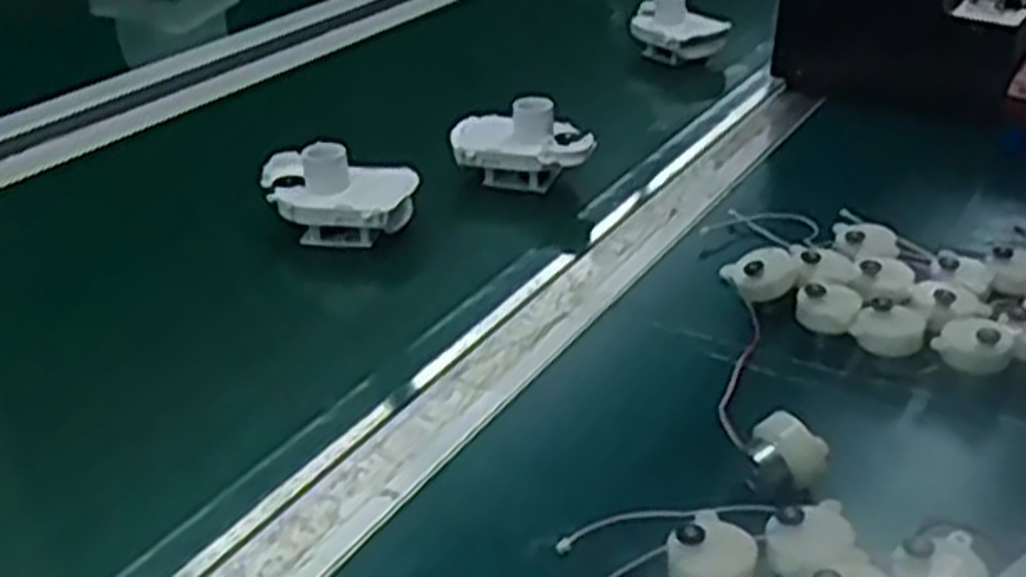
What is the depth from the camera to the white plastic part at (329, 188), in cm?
68.9
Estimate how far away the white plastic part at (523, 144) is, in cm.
75.0
